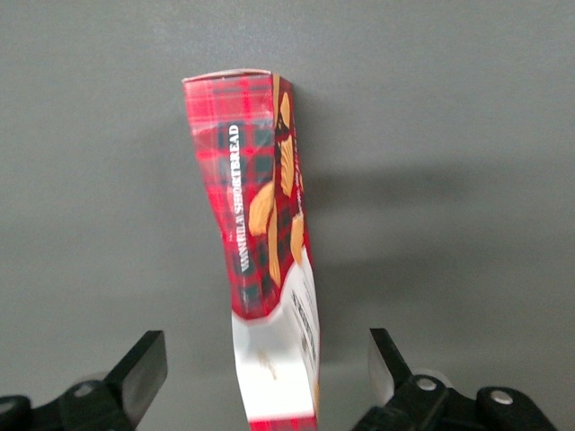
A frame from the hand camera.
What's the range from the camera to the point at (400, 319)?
30.0 cm

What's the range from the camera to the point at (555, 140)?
25.1 cm

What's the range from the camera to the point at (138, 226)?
28.5 cm

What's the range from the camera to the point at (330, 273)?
29.0 cm

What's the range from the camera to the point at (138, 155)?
26.8 cm

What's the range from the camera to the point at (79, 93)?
25.6 cm

